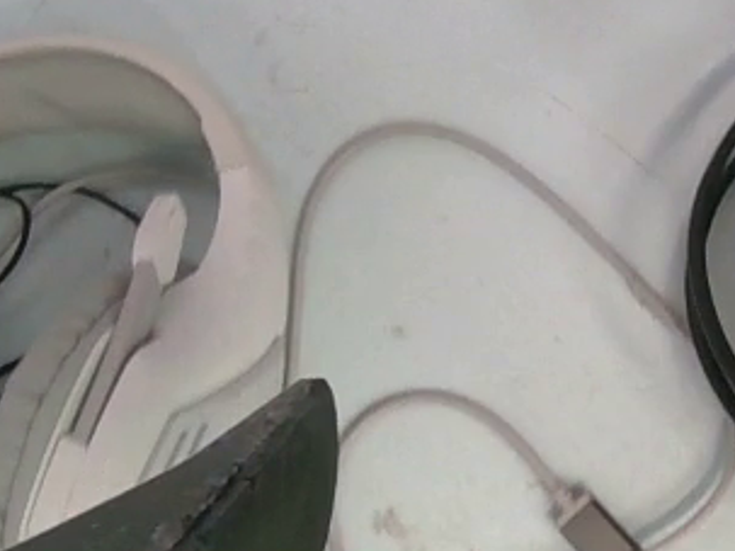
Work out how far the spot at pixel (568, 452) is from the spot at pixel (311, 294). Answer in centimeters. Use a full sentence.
Measured point to point, the spot at pixel (568, 452) and the spot at pixel (311, 294) are 11.5 cm apart.
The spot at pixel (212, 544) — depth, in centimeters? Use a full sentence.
Looking through the camera, the spot at pixel (212, 544) is about 10.0 cm away.
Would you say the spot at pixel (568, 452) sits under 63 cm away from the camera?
yes
